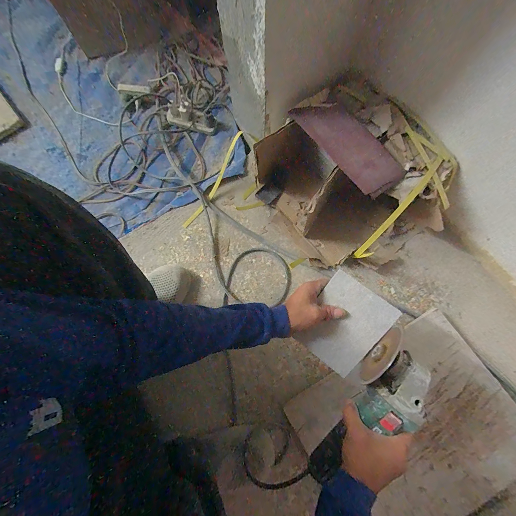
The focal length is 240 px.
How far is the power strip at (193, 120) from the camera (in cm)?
75.7
